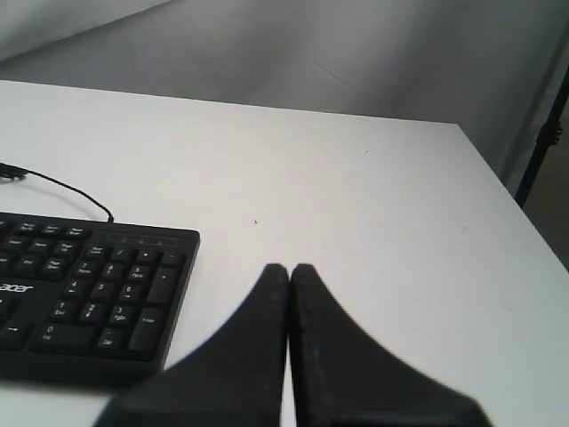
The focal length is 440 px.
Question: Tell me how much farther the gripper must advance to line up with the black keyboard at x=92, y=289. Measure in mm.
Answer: 176 mm

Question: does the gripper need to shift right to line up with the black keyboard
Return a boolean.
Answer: False

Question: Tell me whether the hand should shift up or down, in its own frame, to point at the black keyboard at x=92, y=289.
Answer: Down

